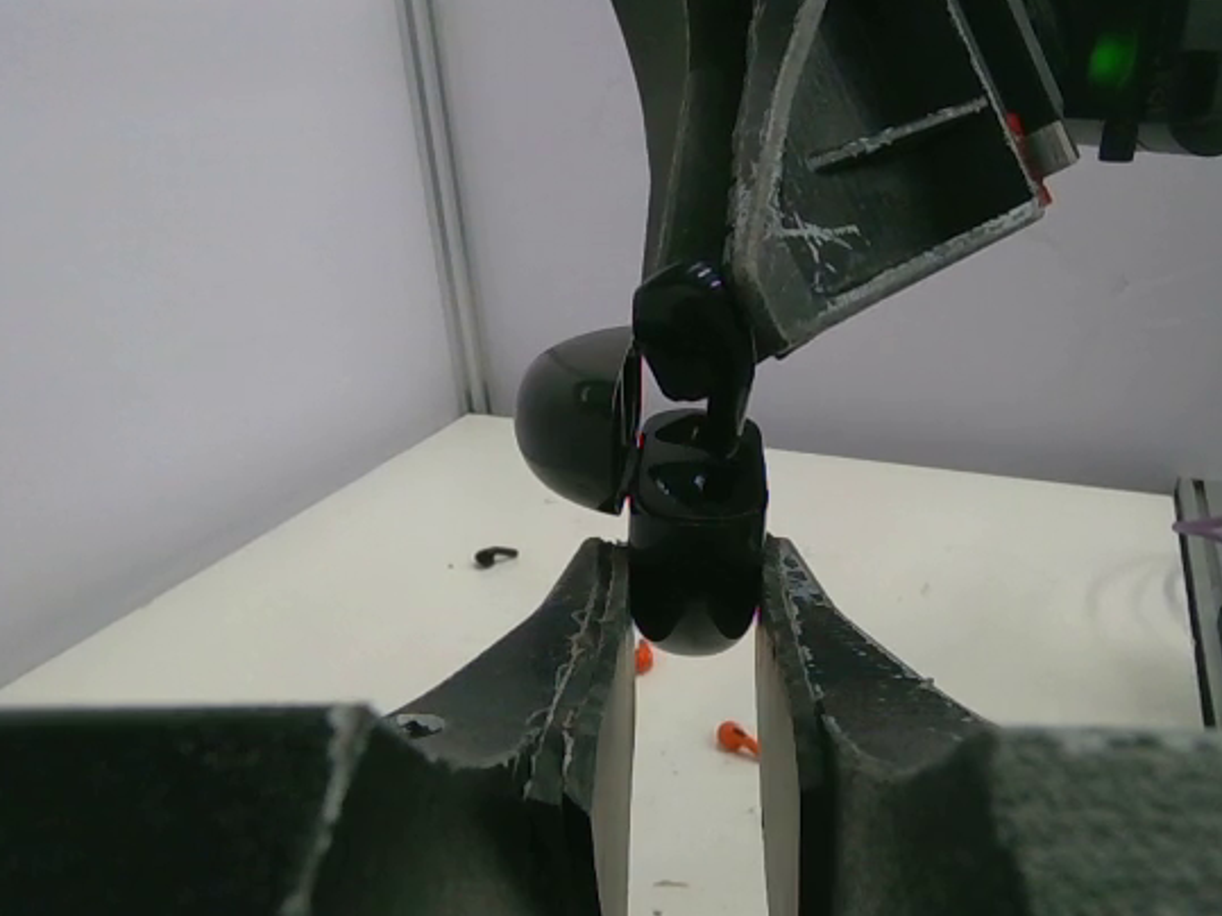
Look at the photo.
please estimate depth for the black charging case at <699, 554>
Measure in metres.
0.123 metres
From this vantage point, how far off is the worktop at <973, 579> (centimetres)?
62.6 centimetres
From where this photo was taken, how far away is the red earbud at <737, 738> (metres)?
0.481 metres
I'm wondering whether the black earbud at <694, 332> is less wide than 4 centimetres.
yes
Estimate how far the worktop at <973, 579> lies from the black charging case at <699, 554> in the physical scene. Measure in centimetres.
54.4 centimetres
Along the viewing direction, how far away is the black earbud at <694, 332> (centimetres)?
12.3 centimetres
